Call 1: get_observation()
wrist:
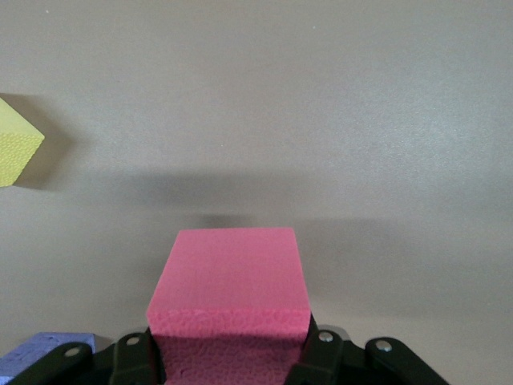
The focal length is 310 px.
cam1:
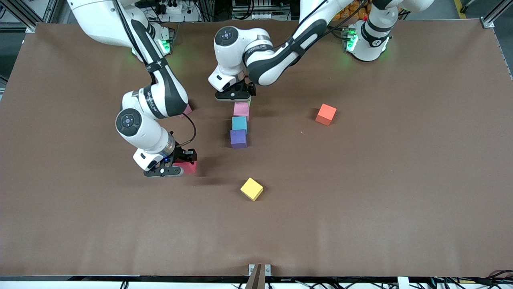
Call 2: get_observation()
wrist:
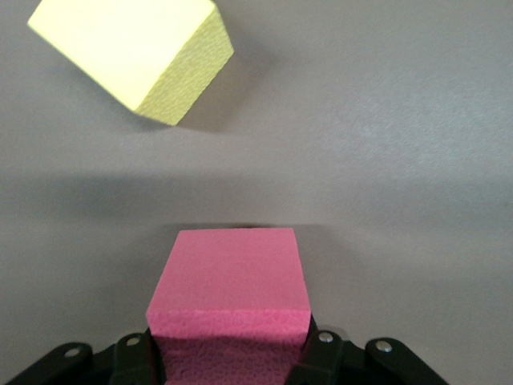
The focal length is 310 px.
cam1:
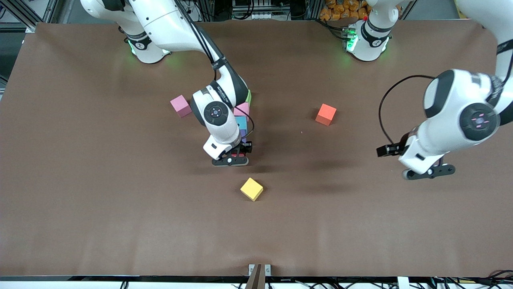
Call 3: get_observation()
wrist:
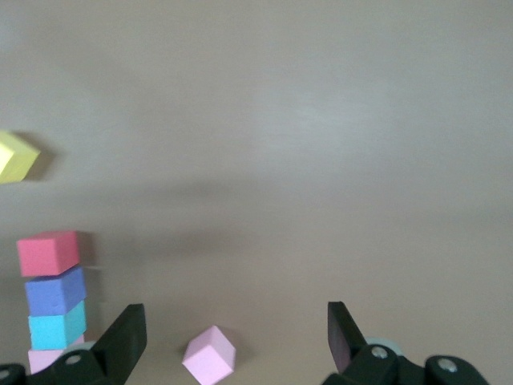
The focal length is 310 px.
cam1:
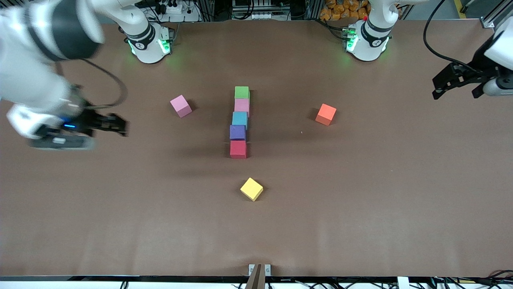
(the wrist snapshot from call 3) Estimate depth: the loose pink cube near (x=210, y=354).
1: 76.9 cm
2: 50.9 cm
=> 2
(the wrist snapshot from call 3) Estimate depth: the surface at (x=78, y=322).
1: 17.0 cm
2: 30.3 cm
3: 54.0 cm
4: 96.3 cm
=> 3
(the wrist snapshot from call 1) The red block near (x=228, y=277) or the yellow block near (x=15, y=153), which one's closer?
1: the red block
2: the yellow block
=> 1
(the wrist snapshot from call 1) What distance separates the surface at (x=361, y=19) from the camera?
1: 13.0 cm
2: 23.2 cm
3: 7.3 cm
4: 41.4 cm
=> 2
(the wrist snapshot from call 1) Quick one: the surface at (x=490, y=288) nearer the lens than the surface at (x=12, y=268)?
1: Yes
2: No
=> 1
